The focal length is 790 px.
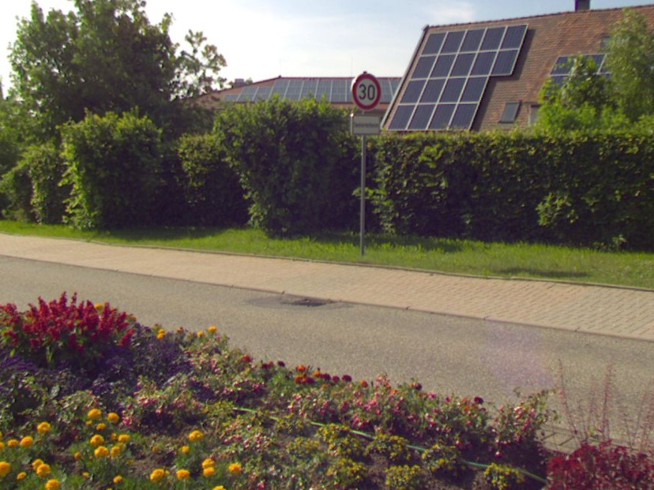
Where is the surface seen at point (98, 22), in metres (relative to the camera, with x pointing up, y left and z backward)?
(7.00, 7.44, -24.63)

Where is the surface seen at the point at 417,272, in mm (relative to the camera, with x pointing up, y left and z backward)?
(-387, -1326, -11908)

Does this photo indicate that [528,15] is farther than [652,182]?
Yes

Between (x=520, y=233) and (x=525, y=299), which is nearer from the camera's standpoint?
(x=525, y=299)

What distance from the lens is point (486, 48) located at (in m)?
37.0

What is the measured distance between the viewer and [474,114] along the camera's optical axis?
3456 cm

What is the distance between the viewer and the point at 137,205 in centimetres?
2020

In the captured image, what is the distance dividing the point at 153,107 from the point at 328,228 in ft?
36.2

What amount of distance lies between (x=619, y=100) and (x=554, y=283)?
888 cm

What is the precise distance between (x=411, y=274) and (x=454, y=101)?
988 inches

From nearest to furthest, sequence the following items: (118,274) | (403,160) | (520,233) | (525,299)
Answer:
(525,299) → (118,274) → (520,233) → (403,160)

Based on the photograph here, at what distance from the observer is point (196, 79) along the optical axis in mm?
27000

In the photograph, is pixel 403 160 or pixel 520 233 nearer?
pixel 520 233

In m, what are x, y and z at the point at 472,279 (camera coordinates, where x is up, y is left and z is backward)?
(-0.45, -2.01, -11.27)

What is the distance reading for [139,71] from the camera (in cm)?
2664

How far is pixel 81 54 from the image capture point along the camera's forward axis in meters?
26.9

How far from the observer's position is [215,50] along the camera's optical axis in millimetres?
27253

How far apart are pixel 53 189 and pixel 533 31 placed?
23.4 meters

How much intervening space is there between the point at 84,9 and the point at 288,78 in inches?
1494

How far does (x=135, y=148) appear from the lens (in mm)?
18981

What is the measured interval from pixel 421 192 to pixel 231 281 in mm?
6039

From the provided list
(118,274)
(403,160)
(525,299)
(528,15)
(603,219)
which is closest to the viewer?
(525,299)

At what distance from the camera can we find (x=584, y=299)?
9.71 meters
